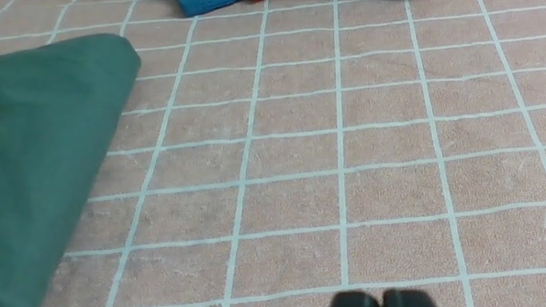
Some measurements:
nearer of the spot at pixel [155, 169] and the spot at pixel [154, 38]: The spot at pixel [155, 169].
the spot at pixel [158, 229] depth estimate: 38.8 centimeters.
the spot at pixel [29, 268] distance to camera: 33.3 centimeters.
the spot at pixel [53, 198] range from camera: 36.8 centimeters.
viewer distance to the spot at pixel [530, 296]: 31.6 centimeters.
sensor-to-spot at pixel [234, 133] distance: 44.6 centimeters.
